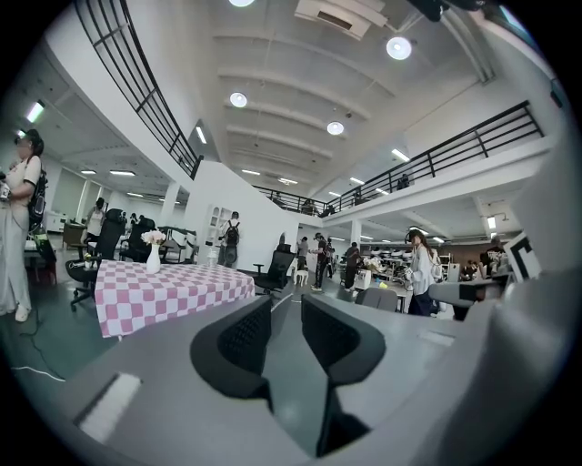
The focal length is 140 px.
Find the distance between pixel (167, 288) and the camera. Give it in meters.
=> about 0.633 meters
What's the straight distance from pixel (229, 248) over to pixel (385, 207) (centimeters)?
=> about 347.9 centimeters
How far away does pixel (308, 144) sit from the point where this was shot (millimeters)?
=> about 4084 millimeters
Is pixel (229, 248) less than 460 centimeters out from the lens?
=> yep
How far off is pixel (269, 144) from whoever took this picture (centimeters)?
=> about 439.5 centimeters
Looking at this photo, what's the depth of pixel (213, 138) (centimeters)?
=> about 356.4 centimeters
